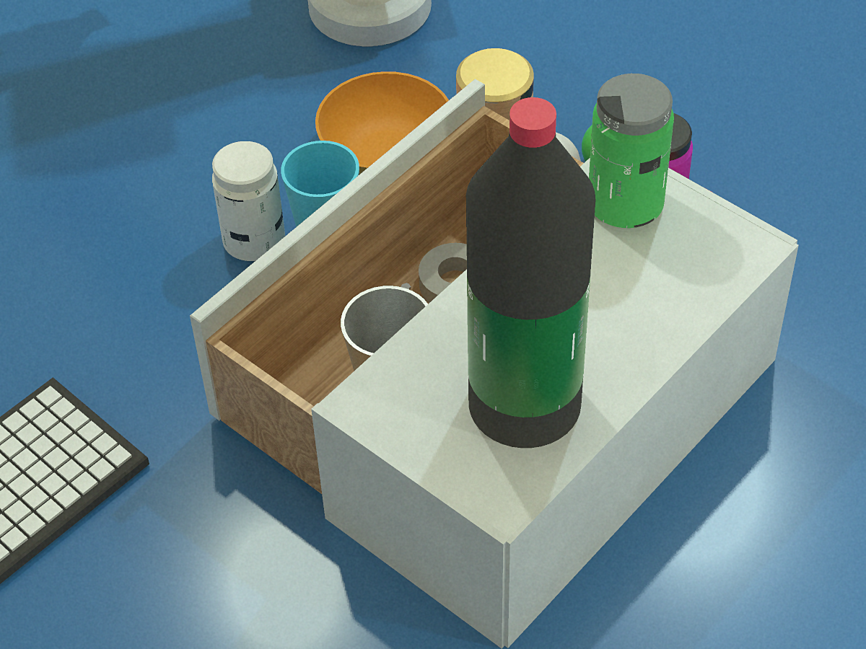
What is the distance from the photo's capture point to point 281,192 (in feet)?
5.732

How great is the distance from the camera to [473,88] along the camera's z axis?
5.326 ft

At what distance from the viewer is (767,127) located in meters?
1.789

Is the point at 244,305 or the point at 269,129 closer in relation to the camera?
the point at 244,305

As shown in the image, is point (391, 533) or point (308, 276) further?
point (308, 276)

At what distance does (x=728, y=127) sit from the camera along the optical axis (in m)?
1.790

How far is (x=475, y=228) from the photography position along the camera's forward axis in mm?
1195

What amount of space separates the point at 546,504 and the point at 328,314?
36.0 centimetres

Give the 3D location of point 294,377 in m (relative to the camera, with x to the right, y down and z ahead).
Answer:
(-0.124, 0.047, 1.589)

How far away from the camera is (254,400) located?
4.873 ft

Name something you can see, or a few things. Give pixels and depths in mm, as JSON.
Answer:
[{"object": "bottle", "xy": [528, 283], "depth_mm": 1206}]

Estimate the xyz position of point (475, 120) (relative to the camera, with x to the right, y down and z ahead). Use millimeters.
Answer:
(40, -188, 1634)

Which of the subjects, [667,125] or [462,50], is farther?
[462,50]

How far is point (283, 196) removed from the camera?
174.4 centimetres

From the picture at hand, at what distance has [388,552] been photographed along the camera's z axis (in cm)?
145.8

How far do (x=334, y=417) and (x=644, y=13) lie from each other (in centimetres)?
72.9

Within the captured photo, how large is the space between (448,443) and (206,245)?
0.446 metres

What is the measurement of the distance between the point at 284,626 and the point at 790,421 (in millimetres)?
477
